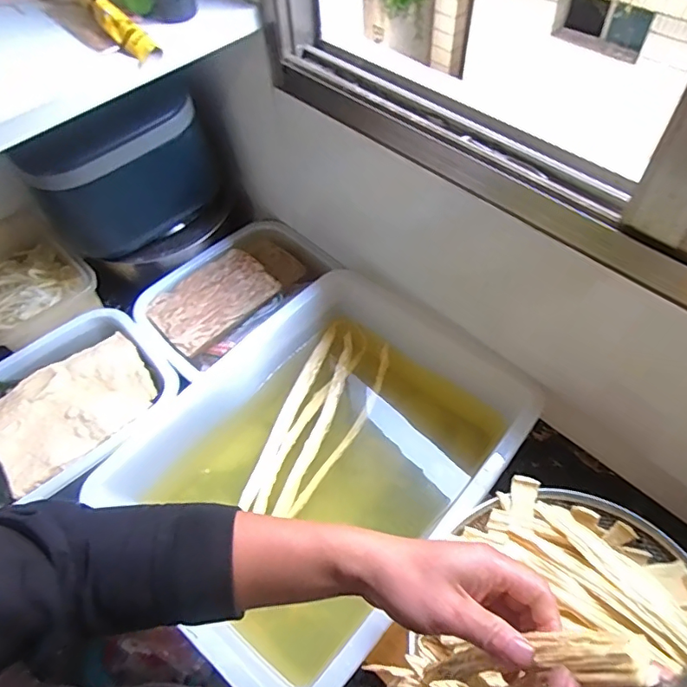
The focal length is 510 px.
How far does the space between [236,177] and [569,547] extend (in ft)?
2.215

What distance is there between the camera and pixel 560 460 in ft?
2.281

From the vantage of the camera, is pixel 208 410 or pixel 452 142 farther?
pixel 208 410

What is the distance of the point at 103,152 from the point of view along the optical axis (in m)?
0.647

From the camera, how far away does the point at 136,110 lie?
0.640 m

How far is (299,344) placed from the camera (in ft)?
2.555

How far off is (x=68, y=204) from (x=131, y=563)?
51.5cm

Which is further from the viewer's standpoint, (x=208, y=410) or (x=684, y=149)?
(x=208, y=410)

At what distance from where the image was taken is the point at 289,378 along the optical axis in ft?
2.534

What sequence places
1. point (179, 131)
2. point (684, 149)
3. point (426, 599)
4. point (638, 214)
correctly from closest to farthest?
point (426, 599) → point (684, 149) → point (638, 214) → point (179, 131)

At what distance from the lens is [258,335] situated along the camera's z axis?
0.720 metres

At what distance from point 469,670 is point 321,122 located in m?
0.695

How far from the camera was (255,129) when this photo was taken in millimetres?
751

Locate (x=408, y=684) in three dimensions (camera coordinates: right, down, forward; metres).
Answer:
(0.055, 0.287, 0.418)

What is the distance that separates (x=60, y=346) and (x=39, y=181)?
0.230 metres

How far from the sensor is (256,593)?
347 millimetres

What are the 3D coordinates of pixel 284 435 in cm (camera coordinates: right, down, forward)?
(-8.1, 12.8, 70.7)

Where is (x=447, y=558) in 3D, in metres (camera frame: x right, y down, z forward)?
(0.067, 0.139, 0.323)

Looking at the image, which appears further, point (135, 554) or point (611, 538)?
point (611, 538)

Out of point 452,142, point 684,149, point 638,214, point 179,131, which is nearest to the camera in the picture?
point 684,149

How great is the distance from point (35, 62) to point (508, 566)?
2.104 ft

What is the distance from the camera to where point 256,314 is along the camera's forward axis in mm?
782

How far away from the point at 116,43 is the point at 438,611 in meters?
0.577
